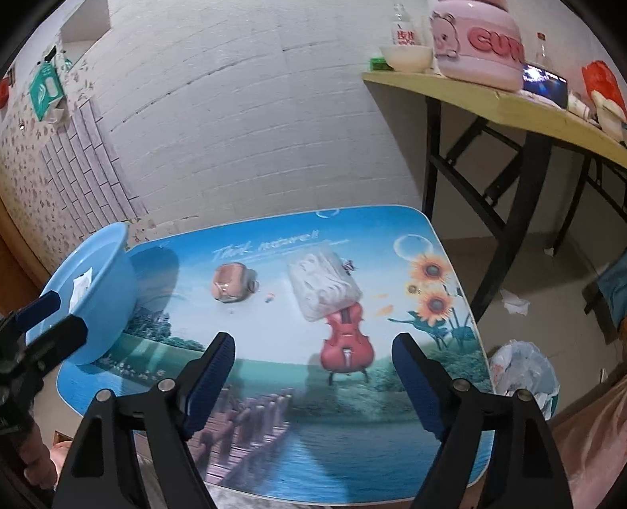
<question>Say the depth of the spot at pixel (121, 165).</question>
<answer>69.7 centimeters or so.</answer>
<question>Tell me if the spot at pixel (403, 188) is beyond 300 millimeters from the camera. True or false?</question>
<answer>true</answer>
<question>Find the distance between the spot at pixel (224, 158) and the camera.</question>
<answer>Around 72.8 centimeters.</answer>
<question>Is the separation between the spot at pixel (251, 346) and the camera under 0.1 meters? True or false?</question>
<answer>false</answer>
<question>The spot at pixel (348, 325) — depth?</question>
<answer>Its depth is about 21.6 centimeters.</answer>
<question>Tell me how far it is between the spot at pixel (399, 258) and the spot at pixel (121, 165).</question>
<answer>roughly 102.7 centimeters</answer>
